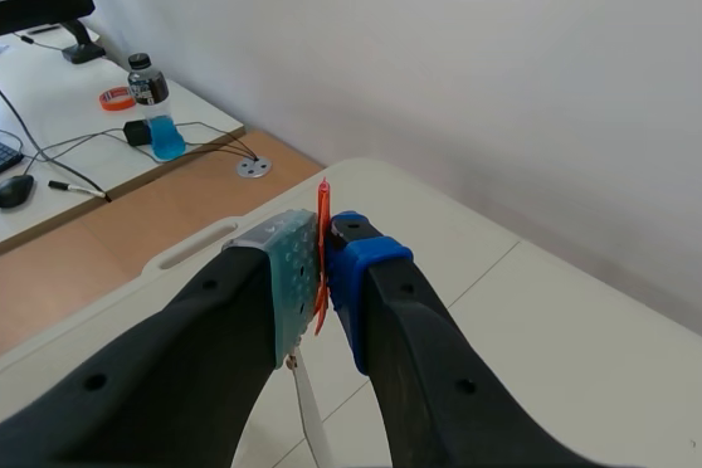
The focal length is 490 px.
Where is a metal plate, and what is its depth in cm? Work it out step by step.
Pixel: (250, 167)
Edge pixels: (237, 167), (271, 167)
Apparent span = 271 − 237 = 34 px
True span ≈ 7.4 cm
Depth = focal length × true span / apparent span = 490 × 7.4 / 34 = 106.6 cm
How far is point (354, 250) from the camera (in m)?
0.11
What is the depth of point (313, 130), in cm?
103.0
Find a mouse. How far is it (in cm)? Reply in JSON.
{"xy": [13, 193], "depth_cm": 96.7}
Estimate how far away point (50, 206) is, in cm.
95.9
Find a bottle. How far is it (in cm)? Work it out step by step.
Pixel: (146, 82)
Edge pixels: (137, 54), (172, 158)
Apparent span = √((172 − 137)² + (158 − 54)²) = 110 px
True span ≈ 22.6 cm
Depth = focal length × true span / apparent span = 490 × 22.6 / 110 = 100.7 cm
